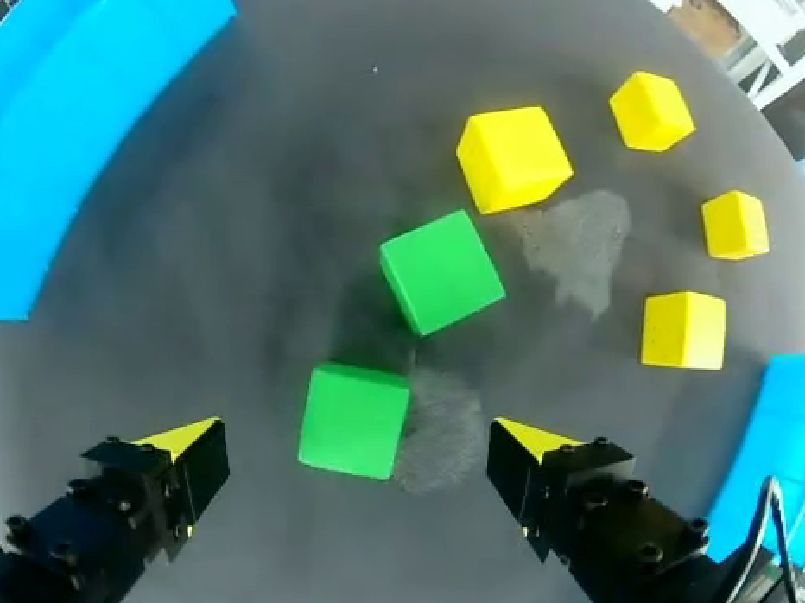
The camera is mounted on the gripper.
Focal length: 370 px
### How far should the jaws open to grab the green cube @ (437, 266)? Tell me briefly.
A gripper closing on the green cube @ (437, 266) needs an opening of about 29mm.

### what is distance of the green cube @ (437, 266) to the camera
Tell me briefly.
The green cube @ (437, 266) has a depth from the camera of 104mm.

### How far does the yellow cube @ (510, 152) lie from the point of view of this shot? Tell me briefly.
The distance between the lens and the yellow cube @ (510, 152) is 106mm.

